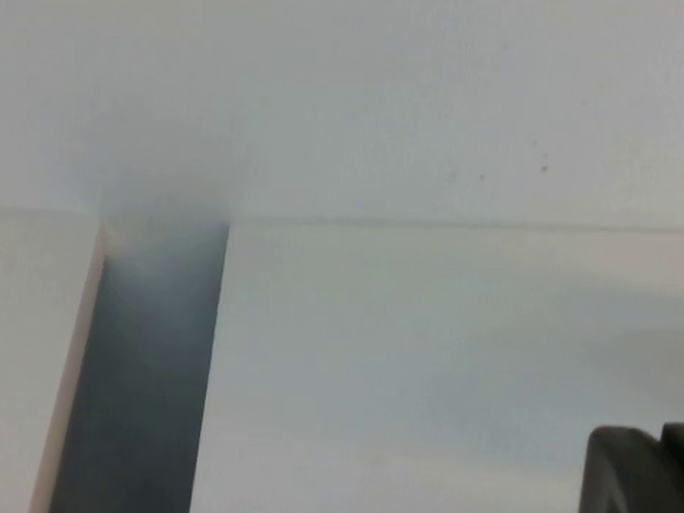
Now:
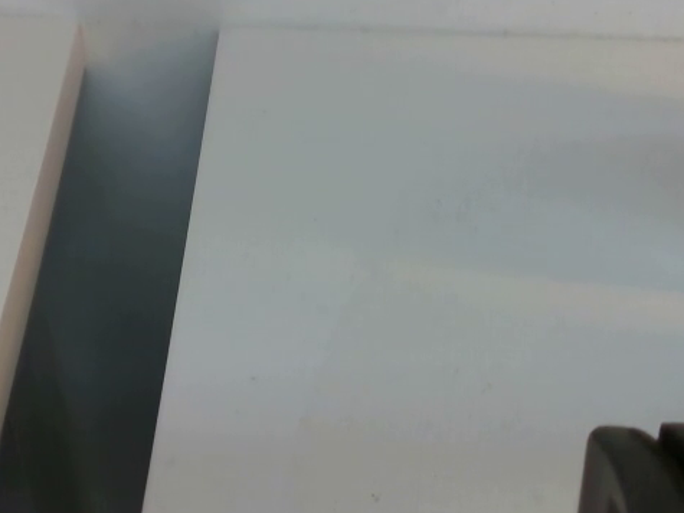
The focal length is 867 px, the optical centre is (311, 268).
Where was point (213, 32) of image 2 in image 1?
[224, 227]
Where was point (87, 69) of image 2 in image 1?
[107, 260]
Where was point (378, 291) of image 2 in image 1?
[379, 485]
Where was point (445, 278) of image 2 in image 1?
[443, 471]
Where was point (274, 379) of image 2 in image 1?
out of view
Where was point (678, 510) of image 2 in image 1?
on the gripper
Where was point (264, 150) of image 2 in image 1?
[271, 342]
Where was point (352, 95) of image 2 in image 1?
[352, 286]
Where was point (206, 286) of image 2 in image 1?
[216, 481]
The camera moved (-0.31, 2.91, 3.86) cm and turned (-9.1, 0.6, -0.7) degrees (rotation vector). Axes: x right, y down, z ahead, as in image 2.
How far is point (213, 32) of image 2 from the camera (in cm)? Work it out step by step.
In image 1: (224, 227)
Lens distortion: small
With the camera's turn undone = (224, 227) rotated by (9.1, -0.6, 0.7) degrees = (214, 85)
Parallax in y = 85 - 32 = 53 px
Pixels from centre = 85 - 268 = -183 px
Depth = (focal length * move down - pixels from centre * move ahead) / parallax = (867 * 2.91 - (-183) * 3.86) / 53 = (2522.97 - (-706.38)) / 53 = 3229.35 / 53 = 60.9 cm
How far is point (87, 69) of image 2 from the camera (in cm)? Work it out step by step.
In image 1: (107, 260)
Lens distortion: small
With the camera's turn undone = (107, 260) rotated by (9.1, -0.6, 0.7) degrees = (95, 118)
Parallax in y = 118 - 69 = 49 px
Pixels from centre = 118 - 268 = -150 px
Depth = (focal length * move down - pixels from centre * move ahead) / parallax = (867 * 2.91 - (-150) * 3.86) / 49 = (2522.97 - (-579)) / 49 = 3101.97 / 49 = 63.3 cm
